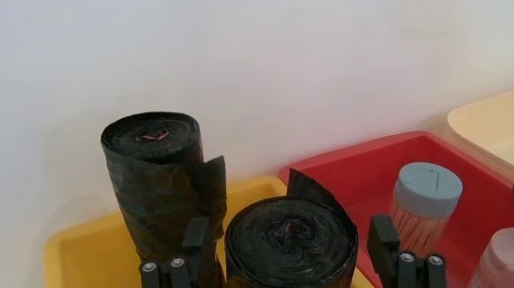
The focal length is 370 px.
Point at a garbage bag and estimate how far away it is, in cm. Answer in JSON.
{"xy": [291, 257], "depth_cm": 12.3}
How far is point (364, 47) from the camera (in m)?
0.325
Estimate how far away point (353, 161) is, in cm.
37.1
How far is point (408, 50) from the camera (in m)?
0.355
